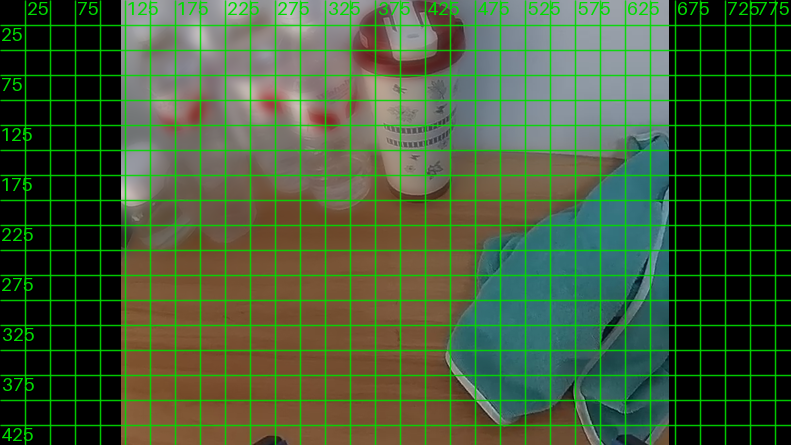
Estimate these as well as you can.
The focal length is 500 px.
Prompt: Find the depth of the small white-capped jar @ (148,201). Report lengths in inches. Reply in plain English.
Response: From the lens, the small white-capped jar @ (148,201) is about 17.6 inches away.

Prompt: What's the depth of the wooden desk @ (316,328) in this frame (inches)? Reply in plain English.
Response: The distance between the lens and the wooden desk @ (316,328) is 16.4 inches.

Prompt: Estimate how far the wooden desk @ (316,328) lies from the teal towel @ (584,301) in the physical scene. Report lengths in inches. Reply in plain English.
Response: Between the teal towel @ (584,301) and the wooden desk @ (316,328), the distance is 8.7 inches.

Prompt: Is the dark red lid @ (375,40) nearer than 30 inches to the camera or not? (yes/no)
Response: Yes.

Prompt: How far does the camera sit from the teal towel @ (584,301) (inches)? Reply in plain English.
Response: The distance between the camera and the teal towel @ (584,301) comes out to 13.7 inches.

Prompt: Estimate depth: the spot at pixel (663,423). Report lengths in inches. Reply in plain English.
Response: The camera is separated from the spot at pixel (663,423) by 12.6 inches.

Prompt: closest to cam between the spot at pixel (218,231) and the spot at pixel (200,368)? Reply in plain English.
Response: Between the spot at pixel (218,231) and the spot at pixel (200,368), the one closer to the camera is the spot at pixel (200,368).

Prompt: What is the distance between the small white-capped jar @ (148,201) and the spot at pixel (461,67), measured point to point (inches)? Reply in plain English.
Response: The Euclidean distance from the small white-capped jar @ (148,201) to the spot at pixel (461,67) measures 12.6 inches.

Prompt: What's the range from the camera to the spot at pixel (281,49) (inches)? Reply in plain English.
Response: In this image, the depth of the spot at pixel (281,49) is roughly 15.1 inches.

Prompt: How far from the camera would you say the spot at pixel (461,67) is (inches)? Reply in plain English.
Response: The range from the camera to the spot at pixel (461,67) is 17.8 inches.

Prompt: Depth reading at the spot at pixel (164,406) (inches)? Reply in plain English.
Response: The spot at pixel (164,406) has a depth from the camera of 15.2 inches.

